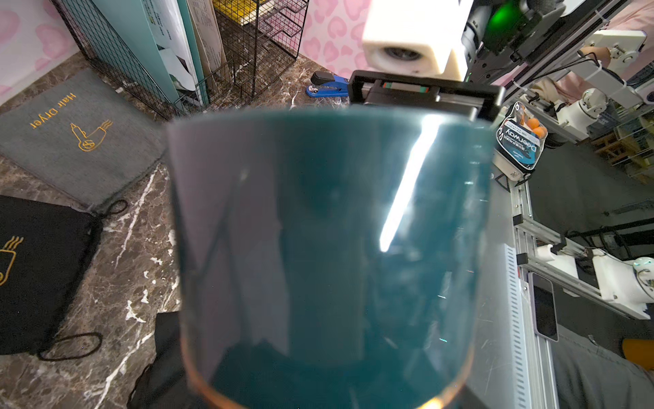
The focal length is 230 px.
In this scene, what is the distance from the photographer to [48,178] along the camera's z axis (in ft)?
1.282

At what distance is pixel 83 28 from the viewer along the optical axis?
423 mm

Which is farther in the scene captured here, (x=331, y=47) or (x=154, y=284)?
(x=331, y=47)

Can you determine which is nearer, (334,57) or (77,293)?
(77,293)

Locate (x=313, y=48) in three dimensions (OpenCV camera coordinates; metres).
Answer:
(-0.017, -0.465, 0.734)

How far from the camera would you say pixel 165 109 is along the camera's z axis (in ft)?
1.684

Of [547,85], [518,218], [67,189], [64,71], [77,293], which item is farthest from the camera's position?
[547,85]

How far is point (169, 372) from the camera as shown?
69 mm

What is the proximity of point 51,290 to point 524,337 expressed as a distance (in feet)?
3.127

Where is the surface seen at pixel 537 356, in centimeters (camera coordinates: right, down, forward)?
(53.1, 34.6, 55.5)

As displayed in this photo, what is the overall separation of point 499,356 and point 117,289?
786 millimetres

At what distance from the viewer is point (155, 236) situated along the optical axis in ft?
1.371

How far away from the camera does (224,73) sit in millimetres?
534

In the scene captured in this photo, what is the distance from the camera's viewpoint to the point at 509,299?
1.944ft

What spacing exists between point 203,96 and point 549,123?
4.590 feet

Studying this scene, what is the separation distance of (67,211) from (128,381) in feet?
0.892

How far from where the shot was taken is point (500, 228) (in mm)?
683

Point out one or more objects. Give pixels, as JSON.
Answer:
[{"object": "barrel", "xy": [326, 230]}]
